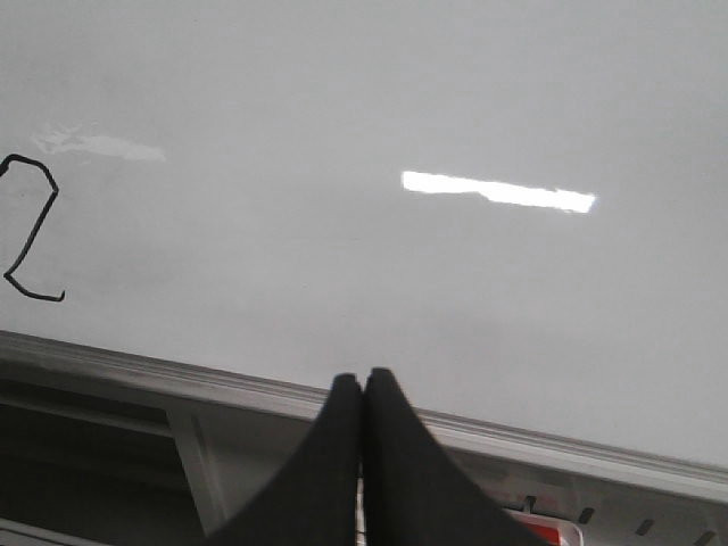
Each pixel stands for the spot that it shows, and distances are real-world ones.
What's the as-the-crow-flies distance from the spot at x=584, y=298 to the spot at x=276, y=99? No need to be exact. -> Roughly 8 inches
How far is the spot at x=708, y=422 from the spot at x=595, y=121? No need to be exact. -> Roughly 7 inches
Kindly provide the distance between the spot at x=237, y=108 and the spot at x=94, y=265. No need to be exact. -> Roughly 5 inches
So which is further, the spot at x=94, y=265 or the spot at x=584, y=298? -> The spot at x=94, y=265
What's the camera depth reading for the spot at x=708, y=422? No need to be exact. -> Roughly 11 inches
